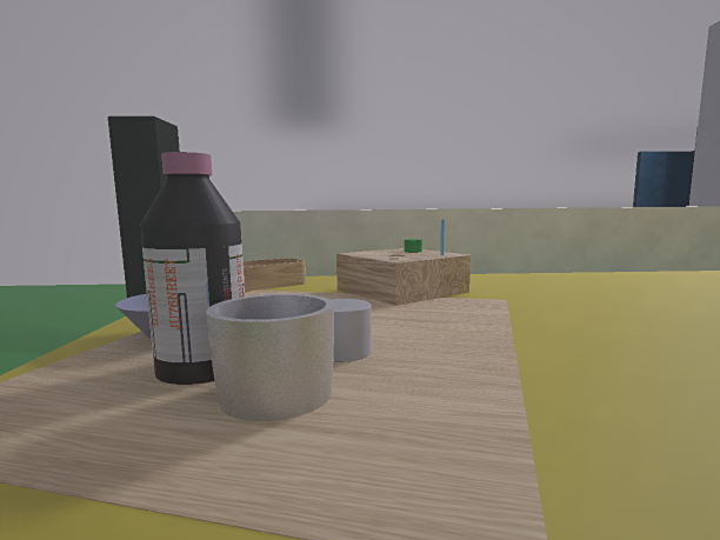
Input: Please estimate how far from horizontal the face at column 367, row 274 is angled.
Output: 90 deg
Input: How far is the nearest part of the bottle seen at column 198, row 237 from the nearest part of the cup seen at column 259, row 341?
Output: 0.5 inches
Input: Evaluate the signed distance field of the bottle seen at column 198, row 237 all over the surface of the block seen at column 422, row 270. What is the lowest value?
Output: 8.2 inches
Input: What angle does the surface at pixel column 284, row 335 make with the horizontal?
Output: 89 deg
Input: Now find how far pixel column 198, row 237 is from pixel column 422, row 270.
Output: 11.7 inches
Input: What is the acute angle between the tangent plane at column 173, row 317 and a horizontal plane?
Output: 90 deg
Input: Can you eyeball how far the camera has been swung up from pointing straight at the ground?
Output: 82 deg
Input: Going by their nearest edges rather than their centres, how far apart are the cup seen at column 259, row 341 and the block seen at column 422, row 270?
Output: 8.5 inches
